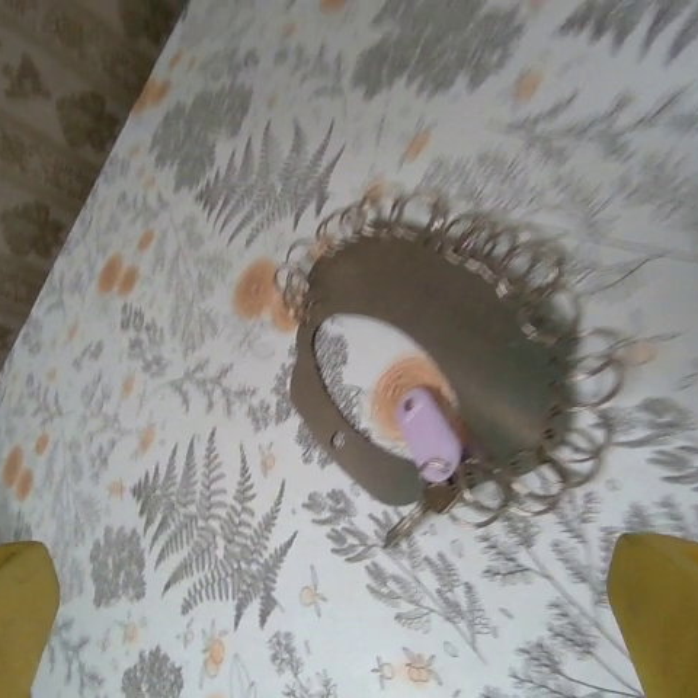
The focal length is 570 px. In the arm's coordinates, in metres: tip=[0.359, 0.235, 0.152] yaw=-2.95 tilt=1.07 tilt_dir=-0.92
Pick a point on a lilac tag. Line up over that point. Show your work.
Lilac tag: at (426, 431)
Where the gripper would land: (595, 594)
Gap right in the image ≈ -0.055 m
Gap up in the image ≈ 0.069 m
Image right, in the arm's axes = (cos(yaw), sin(yaw)) = (cos(-2.95), sin(-2.95)) = (-0.982, -0.190)
Image up, in the arm's axes = (-sin(yaw), cos(yaw)) = (0.190, -0.982)
Move = gap right × image right + gap up × image up = -0.055 × (-0.982, -0.190) + 0.069 × (0.190, -0.982) = (0.067, -0.057) m
Target = tip + move = (0.359, 0.235) + (0.067, -0.057) = (0.426, 0.178) m
Length of the move = √(0.067² + (-0.057)²) = 0.088 m
Lined up to begin with (within 0.02 m)? 0.088 ≥ 0.02, so no
